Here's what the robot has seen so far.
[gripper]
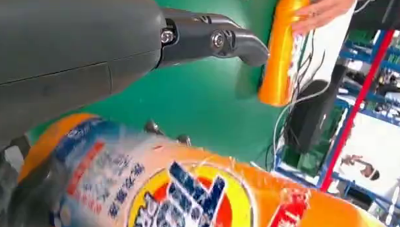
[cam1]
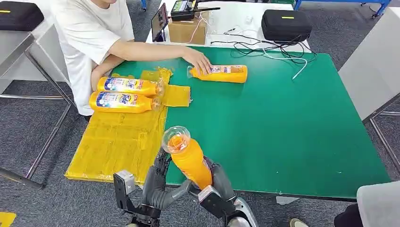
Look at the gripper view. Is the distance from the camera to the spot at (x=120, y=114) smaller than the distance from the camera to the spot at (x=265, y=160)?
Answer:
yes
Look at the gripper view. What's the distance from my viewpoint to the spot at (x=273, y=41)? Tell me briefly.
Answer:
Looks like 561 mm.
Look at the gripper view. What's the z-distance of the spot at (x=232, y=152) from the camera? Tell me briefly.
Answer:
Close to 611 mm.
